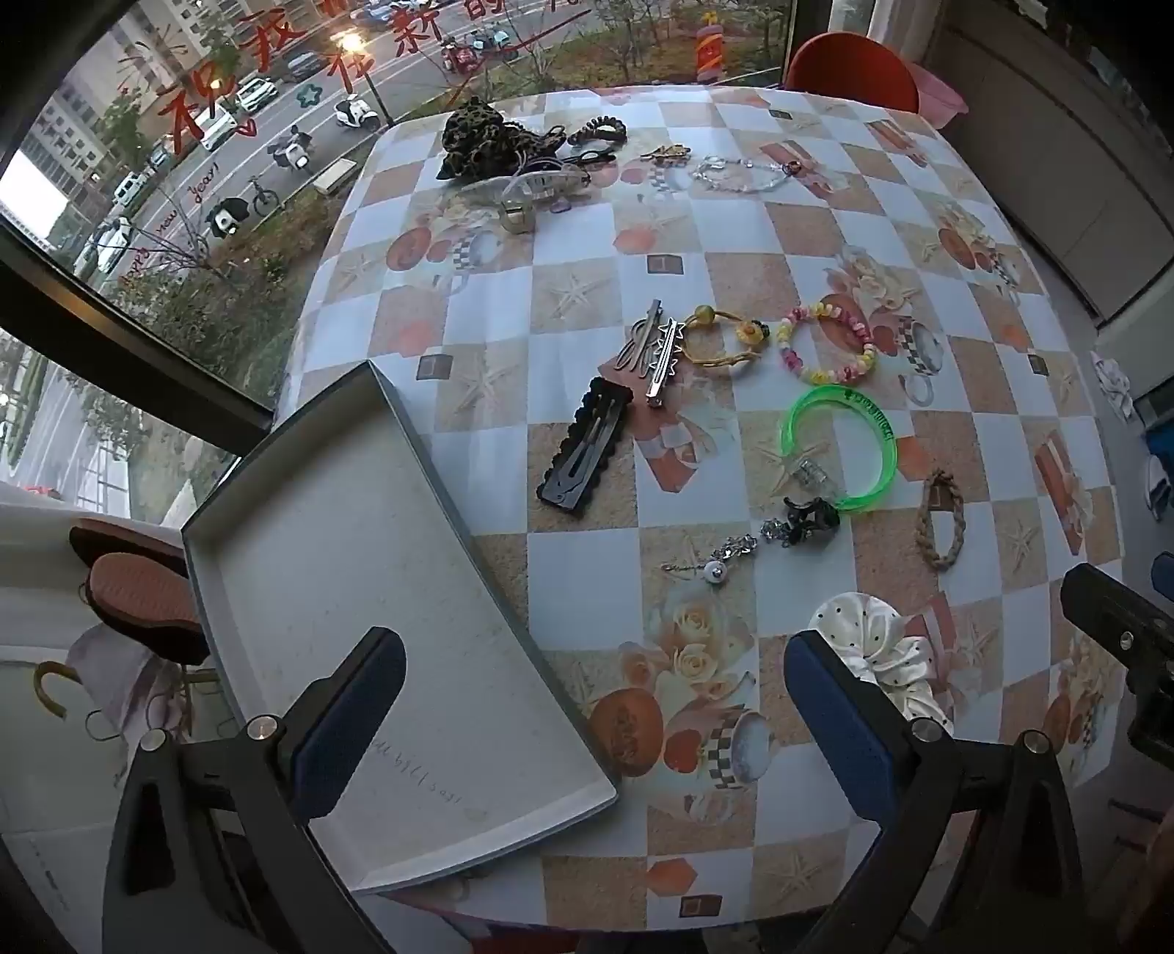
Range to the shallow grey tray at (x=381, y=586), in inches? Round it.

10 inches

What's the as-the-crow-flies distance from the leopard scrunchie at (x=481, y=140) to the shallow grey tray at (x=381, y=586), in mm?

388 millimetres

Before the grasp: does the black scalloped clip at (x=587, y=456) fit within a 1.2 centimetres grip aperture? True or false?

False

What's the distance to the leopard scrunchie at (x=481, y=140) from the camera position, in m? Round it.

0.31 metres

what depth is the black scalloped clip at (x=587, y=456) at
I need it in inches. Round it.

10 inches

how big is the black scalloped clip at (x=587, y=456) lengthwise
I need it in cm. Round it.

8 centimetres

